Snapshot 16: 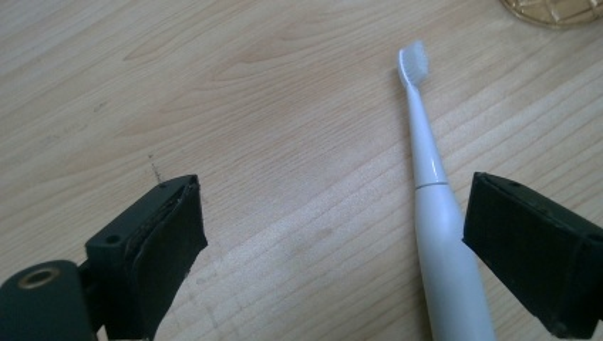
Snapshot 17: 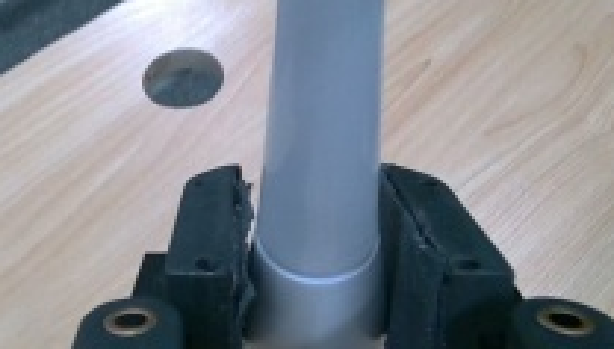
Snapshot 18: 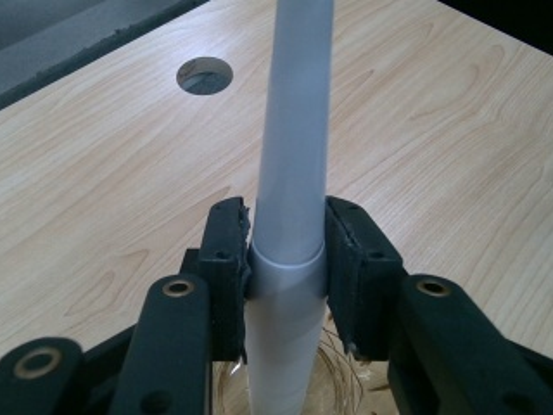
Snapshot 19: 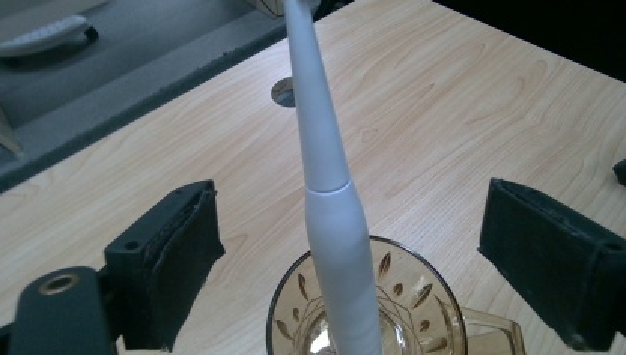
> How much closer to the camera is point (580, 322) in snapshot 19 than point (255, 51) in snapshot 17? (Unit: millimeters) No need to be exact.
334
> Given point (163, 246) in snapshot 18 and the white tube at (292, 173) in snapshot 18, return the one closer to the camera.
white tube at (292, 173) in snapshot 18
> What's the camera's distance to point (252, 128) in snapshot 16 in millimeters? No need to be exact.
192
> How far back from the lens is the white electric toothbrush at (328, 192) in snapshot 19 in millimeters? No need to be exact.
102
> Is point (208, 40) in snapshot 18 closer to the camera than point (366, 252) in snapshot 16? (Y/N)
N.
